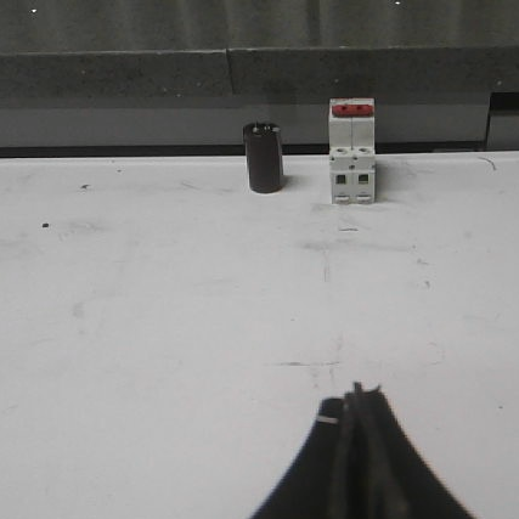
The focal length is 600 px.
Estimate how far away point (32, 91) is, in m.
0.522
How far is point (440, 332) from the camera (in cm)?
35.8
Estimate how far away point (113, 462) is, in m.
0.287
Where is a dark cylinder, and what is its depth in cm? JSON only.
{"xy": [260, 136], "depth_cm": 47.6}
